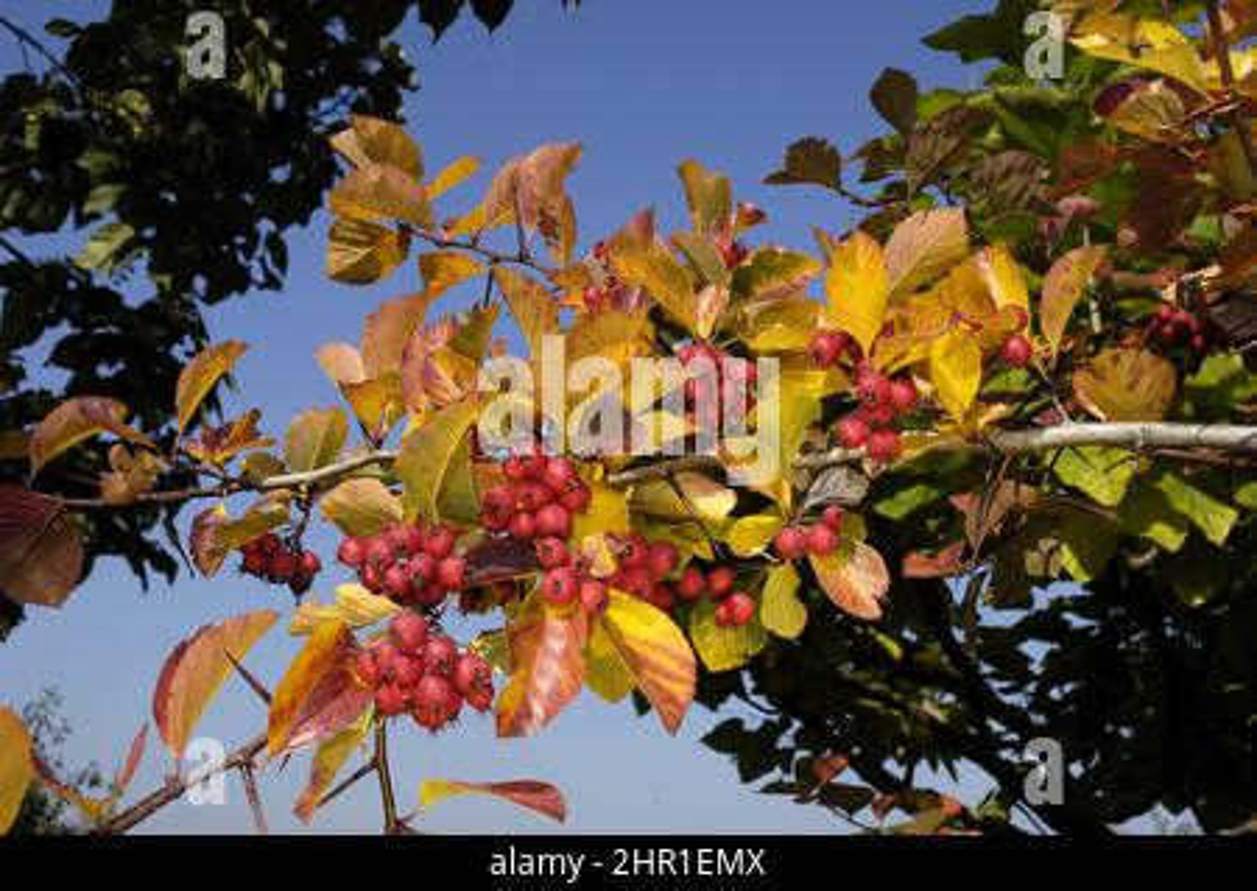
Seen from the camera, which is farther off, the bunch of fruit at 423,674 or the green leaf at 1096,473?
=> The green leaf
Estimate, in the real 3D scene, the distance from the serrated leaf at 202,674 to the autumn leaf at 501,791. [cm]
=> 11.4 centimetres
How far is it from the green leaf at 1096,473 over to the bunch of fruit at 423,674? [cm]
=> 37.8 centimetres
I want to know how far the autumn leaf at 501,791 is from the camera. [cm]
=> 63.6 centimetres
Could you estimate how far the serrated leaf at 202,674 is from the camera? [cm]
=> 65.7 centimetres
